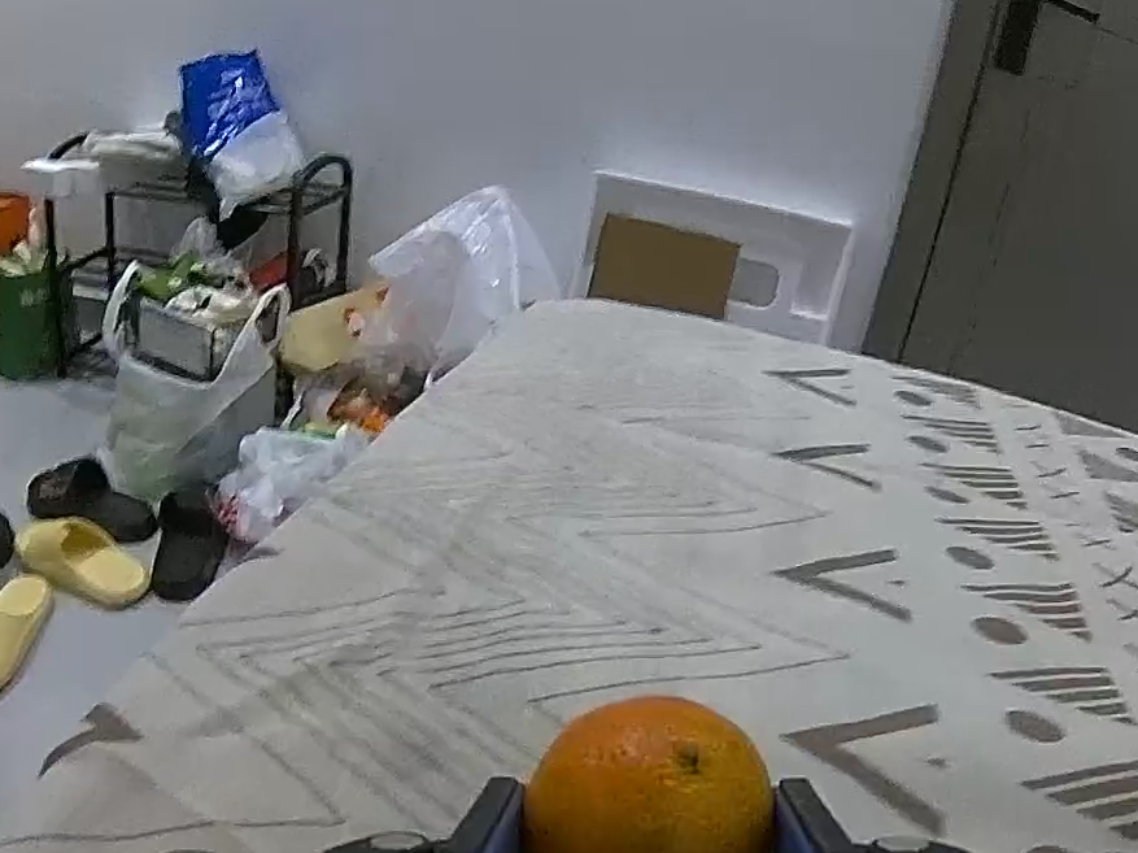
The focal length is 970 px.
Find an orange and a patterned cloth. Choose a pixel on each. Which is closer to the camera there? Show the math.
Orange: at (646, 815), depth: about 13.0 cm
Patterned cloth: at (1028, 634), depth: about 30.2 cm
Comparison: 13.0 < 30.2
Closer to the camera: orange
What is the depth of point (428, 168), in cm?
163.8
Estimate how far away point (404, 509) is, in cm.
30.0
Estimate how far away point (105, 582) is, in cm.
128.5
